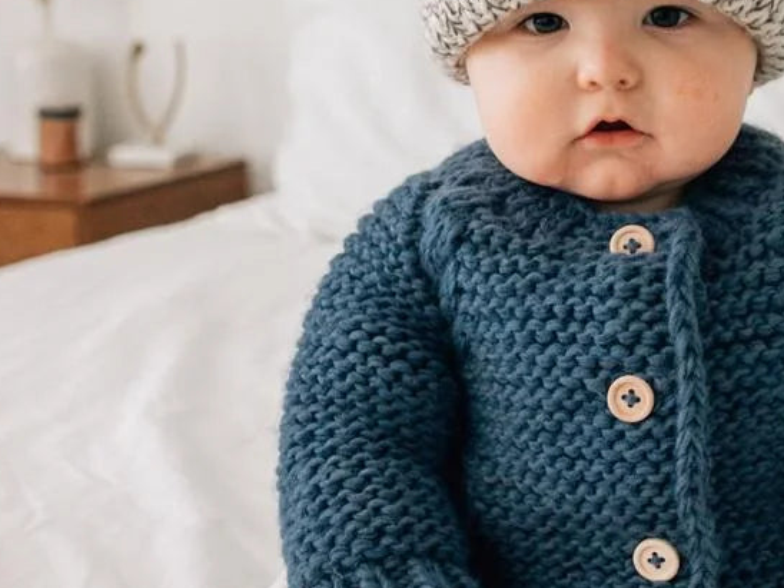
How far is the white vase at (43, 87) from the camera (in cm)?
261.7
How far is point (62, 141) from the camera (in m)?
2.582
